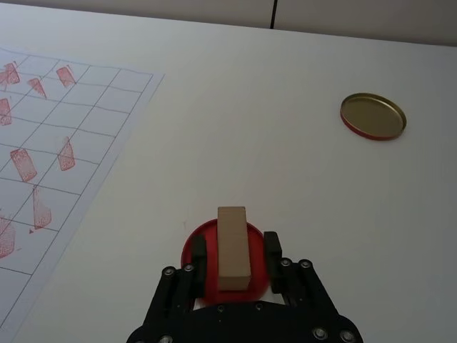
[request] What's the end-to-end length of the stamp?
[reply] 4.8 centimeters
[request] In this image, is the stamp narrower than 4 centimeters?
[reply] yes
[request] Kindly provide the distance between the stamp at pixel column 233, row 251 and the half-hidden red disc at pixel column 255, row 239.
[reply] 5.1 centimeters
